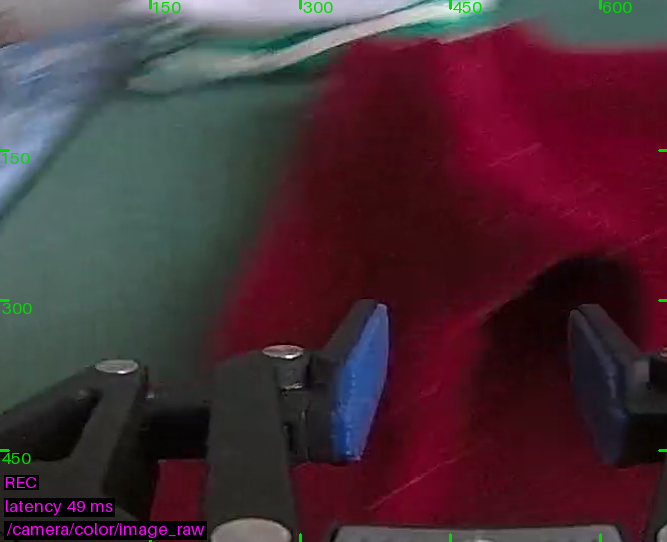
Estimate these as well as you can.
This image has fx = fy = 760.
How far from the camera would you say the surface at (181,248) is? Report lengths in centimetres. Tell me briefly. Close to 36.0 centimeters.
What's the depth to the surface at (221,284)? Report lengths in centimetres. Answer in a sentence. That's 32.3 centimeters.
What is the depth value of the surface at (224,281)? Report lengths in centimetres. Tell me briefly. 32.3 centimeters.
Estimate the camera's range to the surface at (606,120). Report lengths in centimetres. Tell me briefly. 25.0 centimeters from the camera.
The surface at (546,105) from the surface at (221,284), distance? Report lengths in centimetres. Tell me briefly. Close to 15.3 centimeters.
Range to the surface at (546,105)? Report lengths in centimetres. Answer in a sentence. The camera is 26.7 centimeters from the surface at (546,105).
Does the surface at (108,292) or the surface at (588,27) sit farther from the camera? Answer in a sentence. That would be the surface at (108,292).
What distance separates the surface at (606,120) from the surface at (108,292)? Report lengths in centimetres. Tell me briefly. roughly 24.6 centimeters
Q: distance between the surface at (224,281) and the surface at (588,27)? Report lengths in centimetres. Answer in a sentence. I get 19.6 centimeters.
